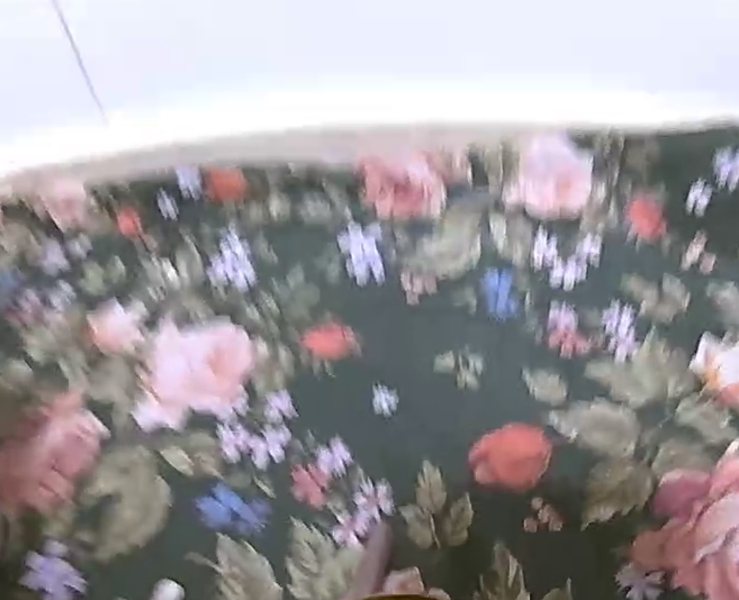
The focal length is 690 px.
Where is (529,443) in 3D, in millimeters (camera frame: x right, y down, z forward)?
(55, 48, 229)

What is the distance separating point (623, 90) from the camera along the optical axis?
29.7 centimetres

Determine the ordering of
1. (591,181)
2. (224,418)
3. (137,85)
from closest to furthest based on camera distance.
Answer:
(224,418), (591,181), (137,85)

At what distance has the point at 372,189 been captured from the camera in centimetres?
33.4

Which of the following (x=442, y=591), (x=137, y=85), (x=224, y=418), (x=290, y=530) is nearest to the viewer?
(x=442, y=591)

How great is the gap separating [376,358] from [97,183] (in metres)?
0.206

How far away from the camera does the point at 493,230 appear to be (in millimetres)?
303

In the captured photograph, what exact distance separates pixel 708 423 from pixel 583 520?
63mm

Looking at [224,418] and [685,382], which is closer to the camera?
[685,382]

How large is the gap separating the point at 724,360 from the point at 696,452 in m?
0.047

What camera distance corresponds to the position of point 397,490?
0.224 metres

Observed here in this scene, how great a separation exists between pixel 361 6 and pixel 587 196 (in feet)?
0.433

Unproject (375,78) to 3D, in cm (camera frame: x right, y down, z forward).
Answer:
(0.2, -10.7, 32.0)

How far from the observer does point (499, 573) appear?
0.196 meters

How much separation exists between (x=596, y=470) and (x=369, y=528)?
0.079 meters

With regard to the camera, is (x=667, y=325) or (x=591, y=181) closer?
(x=667, y=325)

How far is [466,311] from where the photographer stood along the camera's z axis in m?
0.279

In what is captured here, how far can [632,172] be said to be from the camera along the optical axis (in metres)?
0.293

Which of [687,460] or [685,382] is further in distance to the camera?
[685,382]

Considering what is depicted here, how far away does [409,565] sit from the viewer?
20.4 centimetres

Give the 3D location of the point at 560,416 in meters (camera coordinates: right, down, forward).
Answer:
(0.067, 0.040, 0.236)

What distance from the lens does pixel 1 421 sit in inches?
11.04

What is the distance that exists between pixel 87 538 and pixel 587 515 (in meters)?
0.177
